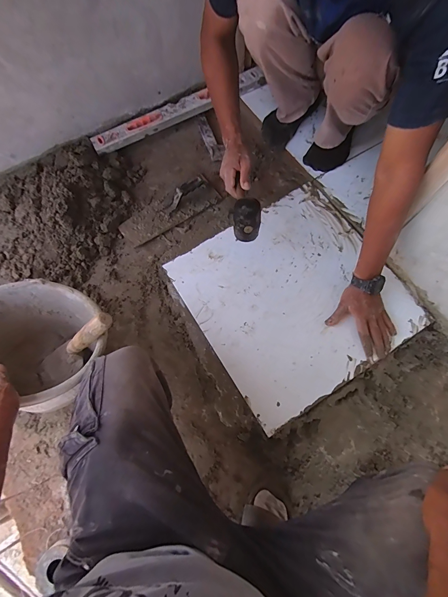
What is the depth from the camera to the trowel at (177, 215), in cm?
85.1
